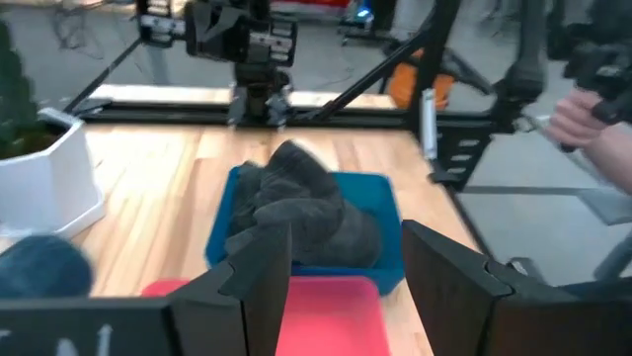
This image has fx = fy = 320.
depth of the spot at pixel (x=230, y=318)
Reply in plain English.
Maybe 5.3 cm.

camera-to-spot at pixel (x=166, y=84) minus camera-to-spot at pixel (x=552, y=265)? Reply in plain English.
77.1 cm farther.

Range to the spot at pixel (x=506, y=168)? Reply in plain English.
Roughly 228.7 cm from the viewpoint.

What's the range from the camera to the spot at pixel (x=68, y=144)? Reply in plain English.
About 40.4 cm from the camera.

